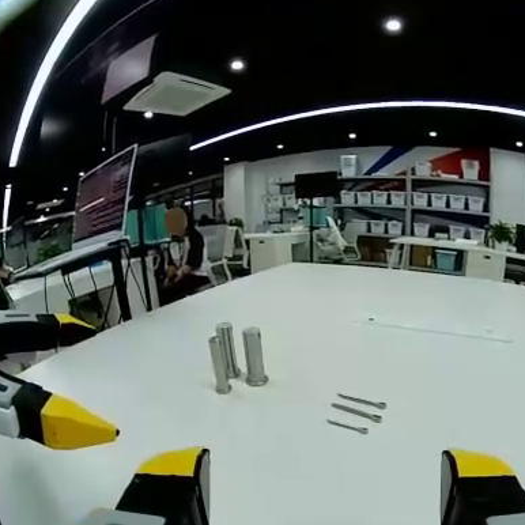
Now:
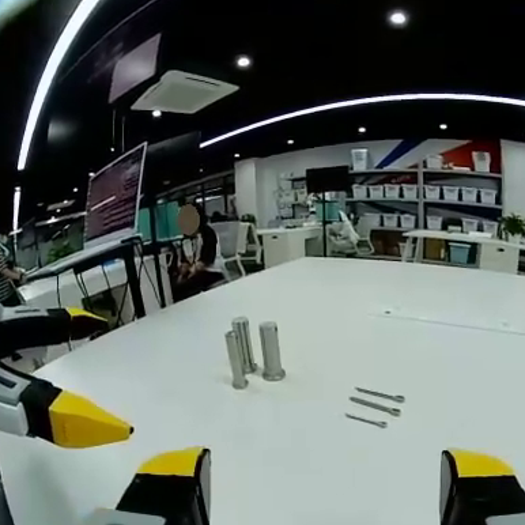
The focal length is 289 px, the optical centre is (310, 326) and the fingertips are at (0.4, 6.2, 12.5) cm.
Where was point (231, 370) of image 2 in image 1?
[214, 375]
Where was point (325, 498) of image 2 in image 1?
[309, 502]
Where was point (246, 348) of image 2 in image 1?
[230, 354]
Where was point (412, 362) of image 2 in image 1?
[396, 368]
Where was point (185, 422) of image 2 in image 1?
[170, 425]
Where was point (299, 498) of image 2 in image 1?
[284, 502]
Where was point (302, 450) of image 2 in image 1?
[285, 455]
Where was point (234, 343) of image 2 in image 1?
[218, 348]
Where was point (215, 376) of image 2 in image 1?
[199, 381]
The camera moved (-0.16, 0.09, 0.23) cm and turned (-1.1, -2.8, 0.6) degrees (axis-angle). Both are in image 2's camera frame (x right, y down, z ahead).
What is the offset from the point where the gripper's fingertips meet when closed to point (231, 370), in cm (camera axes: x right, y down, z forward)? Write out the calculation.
Match in image 1: (214, 375)
Lens distortion: small
Without the rotation = (214, 375) rotated by (1.1, 2.8, -0.6) degrees = (230, 370)
Shift in x = 230 - 231 = -1 px, too small to triangulate
Depth ~ 30.1 cm
Right of the camera ~ -8.6 cm
Down from the camera ~ 4.8 cm
From the fingertips = (right, down, depth) - fingertips = (-8.6, 4.8, 30.1) - (0.4, 6.2, 12.5) = (-9.0, -1.4, 17.6) cm
Would closing now pinch that exact spot? no
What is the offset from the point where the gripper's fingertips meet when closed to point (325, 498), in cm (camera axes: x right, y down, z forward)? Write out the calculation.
Match in image 1: (309, 502)
Lens distortion: too large to triangulate
Depth ~ 16.9 cm
Right of the camera ~ 1.0 cm
Down from the camera ~ 11.6 cm
From the fingertips = (right, down, depth) - fingertips = (1.0, 11.6, 16.9) - (0.4, 6.2, 12.5) = (0.6, 5.4, 4.4) cm
Would closing now pinch that exact spot? no
